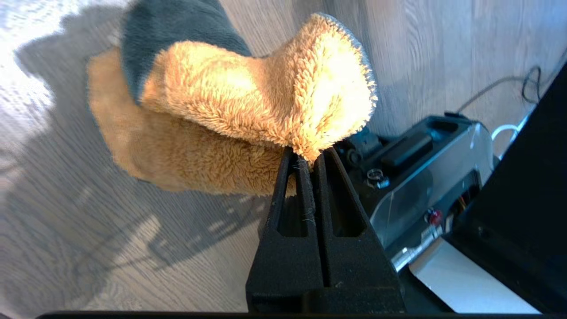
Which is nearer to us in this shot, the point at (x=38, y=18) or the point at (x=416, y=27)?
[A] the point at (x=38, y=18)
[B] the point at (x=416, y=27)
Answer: [A]
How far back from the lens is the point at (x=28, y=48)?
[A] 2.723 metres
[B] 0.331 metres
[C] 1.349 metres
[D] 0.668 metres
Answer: [B]
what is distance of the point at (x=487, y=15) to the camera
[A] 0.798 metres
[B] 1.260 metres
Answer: [A]
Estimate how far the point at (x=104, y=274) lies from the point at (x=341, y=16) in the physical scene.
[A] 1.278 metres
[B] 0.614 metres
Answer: [B]
